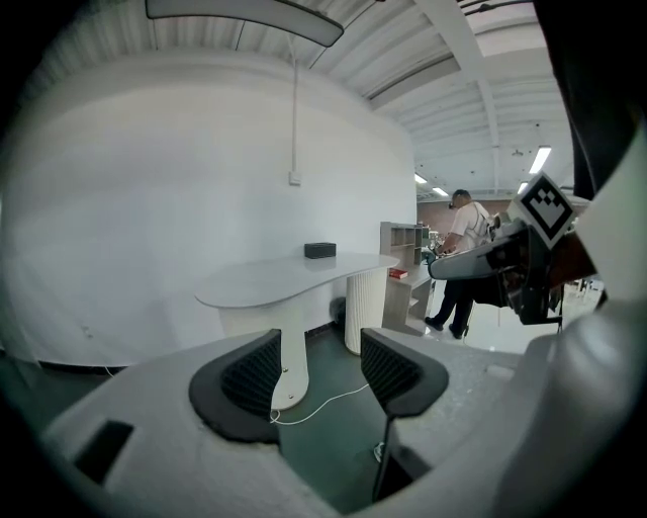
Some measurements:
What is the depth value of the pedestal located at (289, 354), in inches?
about 24.2 in
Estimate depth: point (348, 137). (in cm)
about 126.0 cm
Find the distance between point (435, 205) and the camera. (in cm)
about 518.3 cm
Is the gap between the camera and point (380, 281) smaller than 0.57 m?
nope
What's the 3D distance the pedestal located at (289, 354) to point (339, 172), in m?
about 1.399 m
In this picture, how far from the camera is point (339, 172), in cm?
about 126.1 cm
